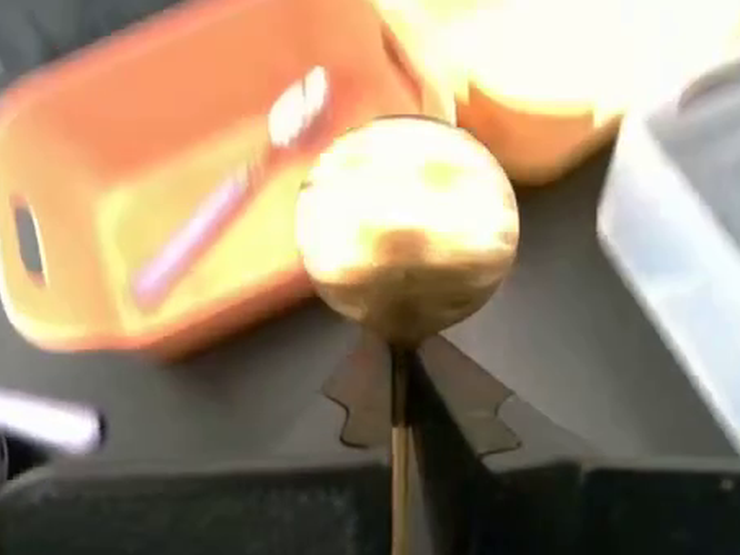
* **viewer distance to the gold spoon at x=407, y=229:** 3.4 in
* **closest between the bowl at x=407, y=294 and pixel x=515, y=98:** the bowl at x=407, y=294
* **range to pixel x=468, y=417:** 2.8 in
* **pixel x=260, y=265 distance from lens:** 11.5 in
* **3D distance between pixel x=98, y=157 and the gold spoon at x=407, y=229:** 10.8 in
